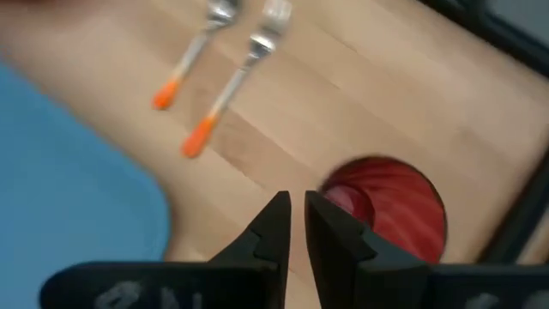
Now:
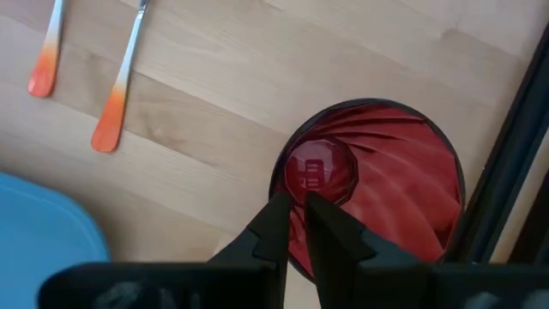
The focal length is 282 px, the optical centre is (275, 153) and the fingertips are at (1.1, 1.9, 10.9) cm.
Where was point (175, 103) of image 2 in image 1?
[248, 135]
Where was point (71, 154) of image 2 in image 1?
[163, 153]
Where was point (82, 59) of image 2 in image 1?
[195, 90]
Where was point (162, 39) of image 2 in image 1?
[253, 91]
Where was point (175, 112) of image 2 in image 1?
[246, 141]
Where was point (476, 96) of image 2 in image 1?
[481, 185]
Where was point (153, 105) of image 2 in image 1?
[233, 133]
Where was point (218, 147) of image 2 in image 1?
[269, 173]
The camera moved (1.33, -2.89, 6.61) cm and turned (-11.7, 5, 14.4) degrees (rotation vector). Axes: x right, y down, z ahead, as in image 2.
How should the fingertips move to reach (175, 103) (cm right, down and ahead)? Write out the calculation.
In image 1: (248, 135)
Lens distortion: small
Corrected for the turn = (248, 135) rotated by (11.7, -5, -14.4) degrees = (211, 86)
Shift in x = 211 − 175 = 36 px
Pixels from centre = 211 − 275 = -64 px
Depth = (focal length × move right − pixels from centre × move ahead) / shift = (282 × 1.33 − (-64) × 6.61) / 36 = (375.06 − (-423.04)) / 36 = 798.1 / 36 = 22.2 cm
Right of the camera = (x − centre x) × depth / focal length = (175 − 275) × 22.2 / 282 = -7.9 cm
Down from the camera = (y − centre y) × depth / focal length = (103 − 153) × 22.2 / 282 = -3.9 cm
Offset = (right, down, depth) − fingertips = (-7.9, -3.9, 22.2) − (1.1, 1.9, 10.9) = (-9.0, -5.8, 11.3) cm
If I closed now, would that point be between the fingertips? no
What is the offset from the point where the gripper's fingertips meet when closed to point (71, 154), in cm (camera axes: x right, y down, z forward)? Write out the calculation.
In image 1: (163, 153)
Lens distortion: small
Corrected for the turn = (163, 153) rotated by (11.7, -5, -14.4) degrees = (129, 127)
Shift in x = 129 − 71 = 58 px
Pixels from centre = 129 − 275 = -146 px
Depth = (focal length × move right − pixels from centre × move ahead) / shift = (282 × 1.33 − (-146) × 6.61) / 58 = (375.06 − (-965.06)) / 58 = 1340.12 / 58 = 23.1 cm
Right of the camera ≈ -16.9 cm
Down from the camera ≈ 0.1 cm
Offset = (right, down, depth) − fingertips = (-16.9, 0.1, 23.1) − (1.1, 1.9, 10.9) = (-18.0, -1.8, 12.2) cm
If I closed now, would that point be between the fingertips? no
